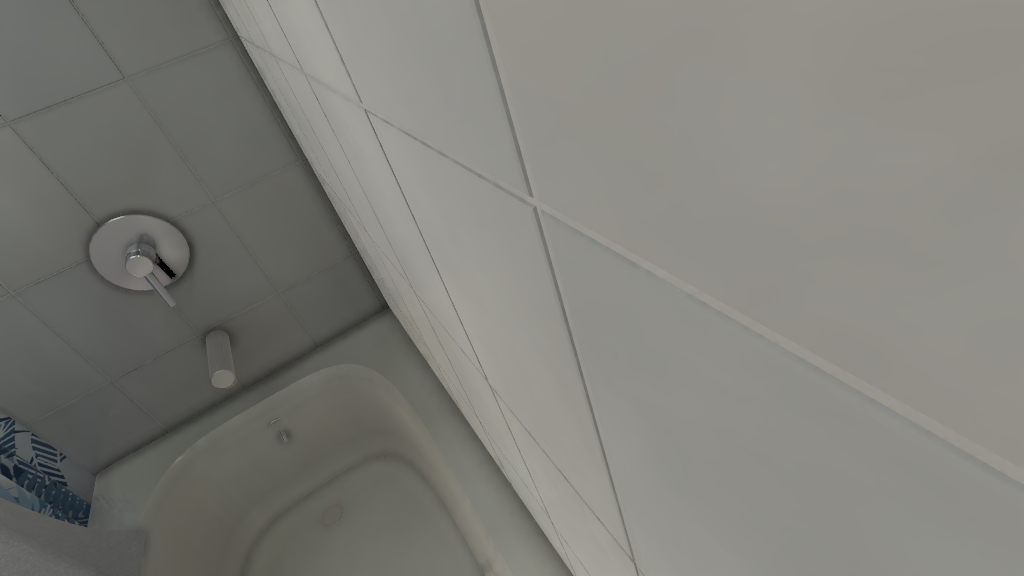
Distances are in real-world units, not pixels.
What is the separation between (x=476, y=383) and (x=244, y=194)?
2.784 ft

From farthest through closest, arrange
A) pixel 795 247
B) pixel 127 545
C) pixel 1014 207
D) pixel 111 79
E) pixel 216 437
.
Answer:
1. pixel 216 437
2. pixel 127 545
3. pixel 111 79
4. pixel 795 247
5. pixel 1014 207

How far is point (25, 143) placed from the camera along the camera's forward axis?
911 millimetres

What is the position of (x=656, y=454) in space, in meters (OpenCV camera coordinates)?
(0.052, 0.060, 0.182)

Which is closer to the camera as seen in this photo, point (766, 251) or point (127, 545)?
point (766, 251)

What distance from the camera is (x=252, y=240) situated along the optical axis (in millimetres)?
1170

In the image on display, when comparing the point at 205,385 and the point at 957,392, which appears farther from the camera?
the point at 205,385

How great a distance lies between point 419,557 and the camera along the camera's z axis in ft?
3.767

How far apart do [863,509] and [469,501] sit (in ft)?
2.881

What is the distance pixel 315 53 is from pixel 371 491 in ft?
3.951

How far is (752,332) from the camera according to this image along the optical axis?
101 mm

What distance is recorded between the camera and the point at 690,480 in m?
0.167

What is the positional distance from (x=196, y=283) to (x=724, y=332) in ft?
4.225

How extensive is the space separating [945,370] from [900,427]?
16 mm

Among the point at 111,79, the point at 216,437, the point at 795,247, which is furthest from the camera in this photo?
the point at 216,437

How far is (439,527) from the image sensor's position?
1.189 meters

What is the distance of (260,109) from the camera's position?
1.067m

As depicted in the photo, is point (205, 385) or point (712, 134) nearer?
point (712, 134)

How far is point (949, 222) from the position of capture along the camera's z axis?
5.9 cm

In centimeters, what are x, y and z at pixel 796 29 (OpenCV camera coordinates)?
(3.5, -3.2, 6.2)

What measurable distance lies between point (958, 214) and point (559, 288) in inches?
5.16

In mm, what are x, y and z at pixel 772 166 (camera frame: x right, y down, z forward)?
(39, -18, 76)

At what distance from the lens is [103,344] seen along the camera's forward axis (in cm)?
110.9
